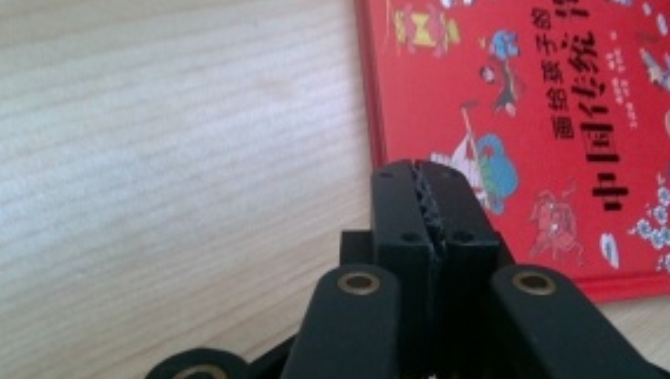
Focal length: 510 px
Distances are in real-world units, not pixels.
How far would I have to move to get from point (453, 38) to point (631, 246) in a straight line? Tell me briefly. Straight line: 10.1 centimetres.
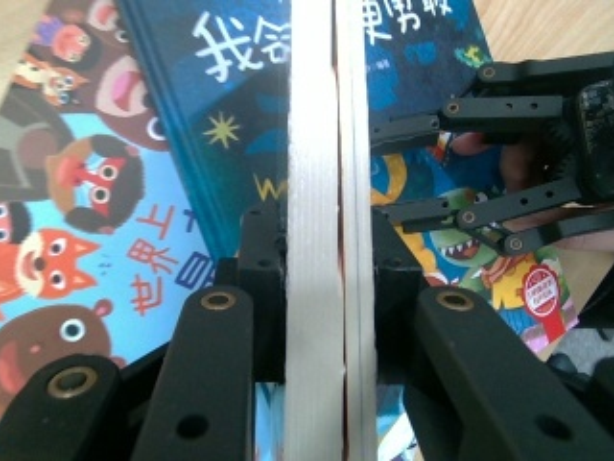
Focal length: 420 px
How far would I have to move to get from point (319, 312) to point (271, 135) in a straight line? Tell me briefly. Straight line: 14.6 centimetres.
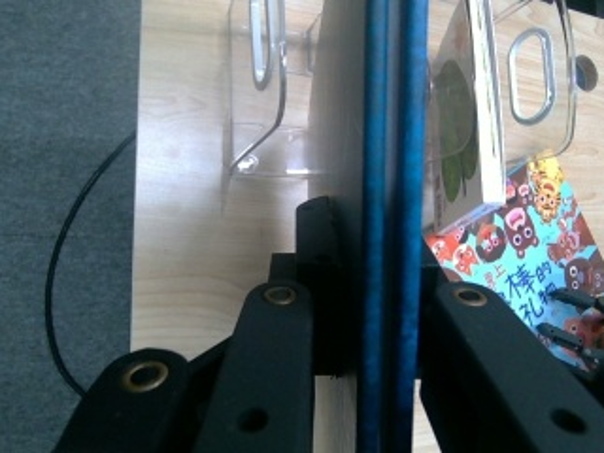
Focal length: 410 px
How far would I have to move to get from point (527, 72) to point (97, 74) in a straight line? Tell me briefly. Straight line: 89.6 centimetres.
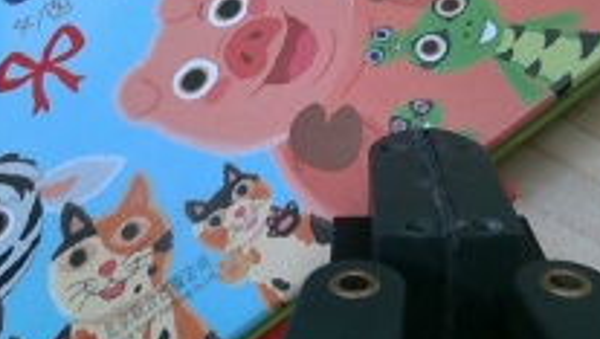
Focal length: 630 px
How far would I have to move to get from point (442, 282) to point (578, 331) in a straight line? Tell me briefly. Straight line: 1.7 centimetres.
